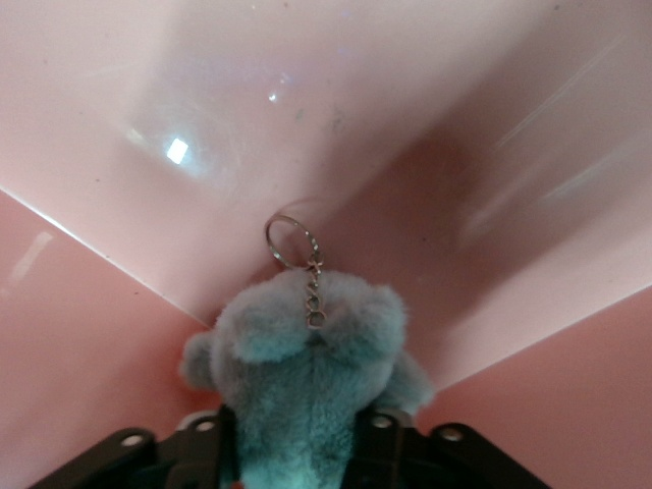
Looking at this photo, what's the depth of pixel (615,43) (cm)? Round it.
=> Roughly 11 cm.
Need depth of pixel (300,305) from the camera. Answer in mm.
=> 131 mm or so.
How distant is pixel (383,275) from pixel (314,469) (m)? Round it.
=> Just about 0.08 m.
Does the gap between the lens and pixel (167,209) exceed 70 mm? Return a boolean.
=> True
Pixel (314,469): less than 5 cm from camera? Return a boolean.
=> False
